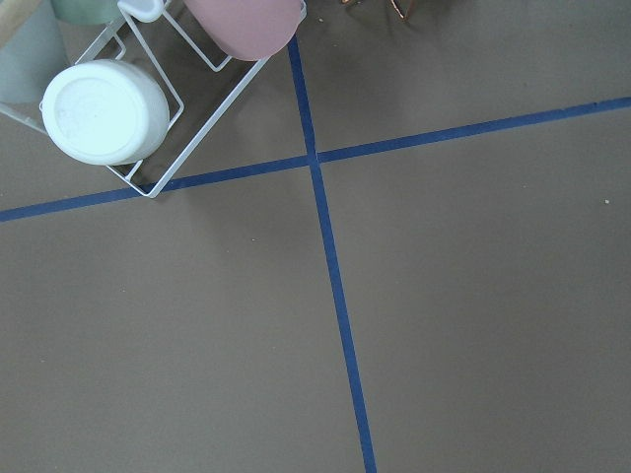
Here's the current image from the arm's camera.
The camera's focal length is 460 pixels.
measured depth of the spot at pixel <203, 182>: 42.5 cm
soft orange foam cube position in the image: No soft orange foam cube visible
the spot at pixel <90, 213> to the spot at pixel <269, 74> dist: 21.1 cm
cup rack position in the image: <152, 193>
